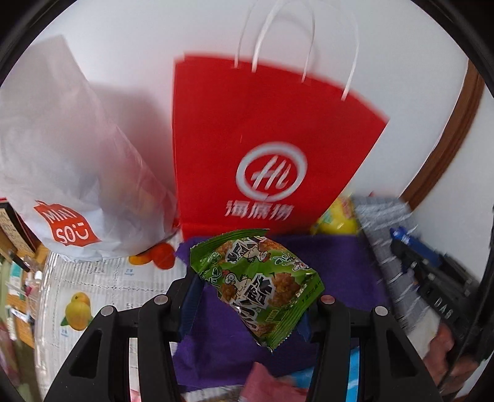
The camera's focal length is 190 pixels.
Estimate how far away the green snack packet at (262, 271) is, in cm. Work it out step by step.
Physical size ~ 4.2 cm
Edges: (227, 303), (288, 250)
Size in the image = sqrt((288 - 227)**2 + (303 - 250)**2) = 81 px
Depth = focal length * physical size / size in the image = 190 * 4.2 / 81 = 9.9 cm
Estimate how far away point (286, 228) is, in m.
0.309
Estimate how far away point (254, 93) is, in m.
0.142
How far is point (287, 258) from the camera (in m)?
0.093
